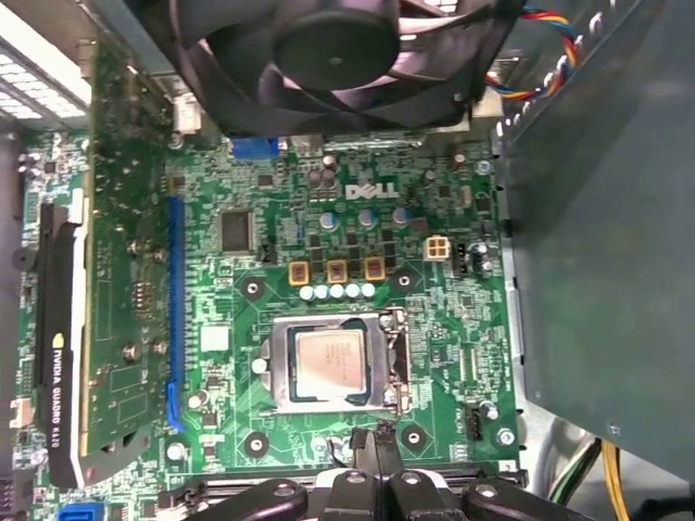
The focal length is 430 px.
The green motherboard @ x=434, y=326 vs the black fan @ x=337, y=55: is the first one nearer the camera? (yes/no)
no
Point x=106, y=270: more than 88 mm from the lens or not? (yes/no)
yes
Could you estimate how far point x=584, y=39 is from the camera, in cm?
14.3 cm
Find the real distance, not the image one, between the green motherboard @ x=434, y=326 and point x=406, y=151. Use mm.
90 mm
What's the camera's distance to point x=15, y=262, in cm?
21.1 cm
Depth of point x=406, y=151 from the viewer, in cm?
22.1 cm
